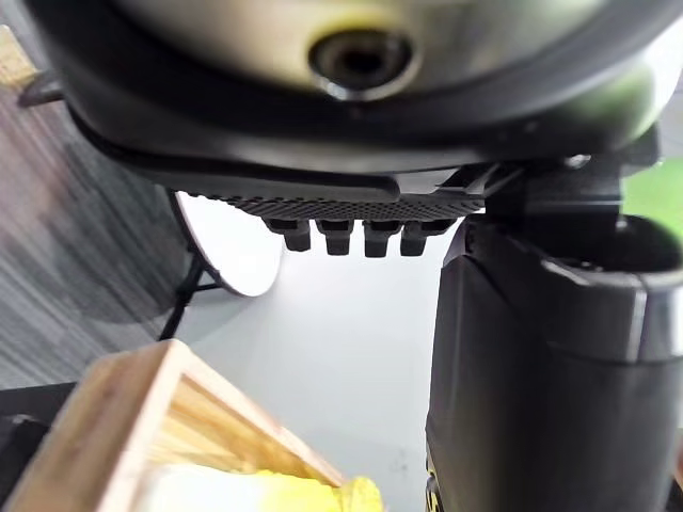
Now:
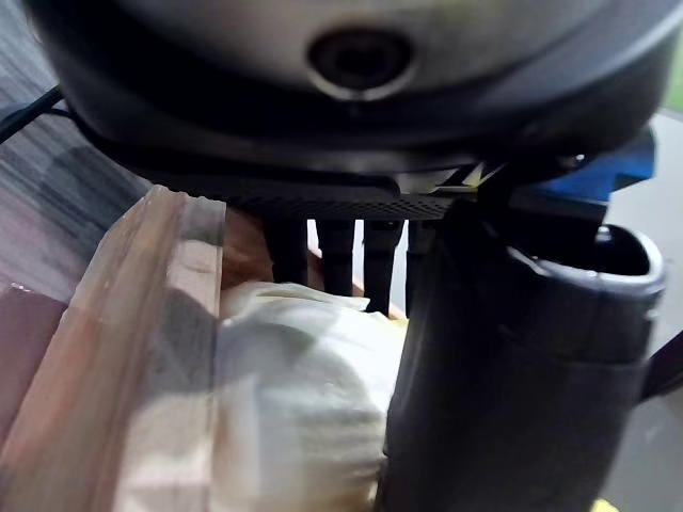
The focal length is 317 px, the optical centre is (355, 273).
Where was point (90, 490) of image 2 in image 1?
out of view
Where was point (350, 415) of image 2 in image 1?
out of view
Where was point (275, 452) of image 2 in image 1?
out of view
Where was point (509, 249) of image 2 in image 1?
on the gripper
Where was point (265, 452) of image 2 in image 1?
out of view
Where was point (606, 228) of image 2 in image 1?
on the gripper
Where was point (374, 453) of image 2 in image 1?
out of view
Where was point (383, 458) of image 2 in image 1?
out of view
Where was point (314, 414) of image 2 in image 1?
out of view
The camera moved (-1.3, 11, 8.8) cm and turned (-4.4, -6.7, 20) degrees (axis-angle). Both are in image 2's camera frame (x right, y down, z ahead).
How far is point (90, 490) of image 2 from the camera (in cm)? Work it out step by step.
Match in image 1: out of view, so can't triangulate
Depth ≈ 6.5 cm
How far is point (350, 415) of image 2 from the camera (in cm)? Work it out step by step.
Match in image 1: out of view, so can't triangulate
Depth ≈ 9.7 cm
